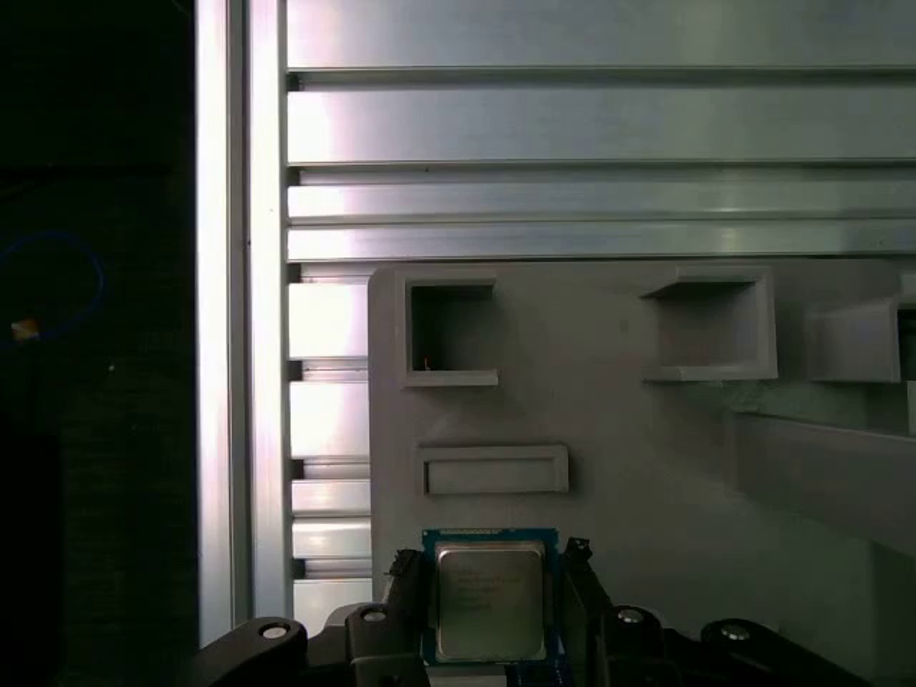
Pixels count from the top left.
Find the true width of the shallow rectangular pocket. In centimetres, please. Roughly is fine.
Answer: 2
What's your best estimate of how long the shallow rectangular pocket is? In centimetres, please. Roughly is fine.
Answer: 6
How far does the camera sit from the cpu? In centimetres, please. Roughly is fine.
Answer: 15
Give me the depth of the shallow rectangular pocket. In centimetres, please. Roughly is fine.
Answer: 22
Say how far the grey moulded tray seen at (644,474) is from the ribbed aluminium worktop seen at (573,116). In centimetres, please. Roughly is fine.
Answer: 15
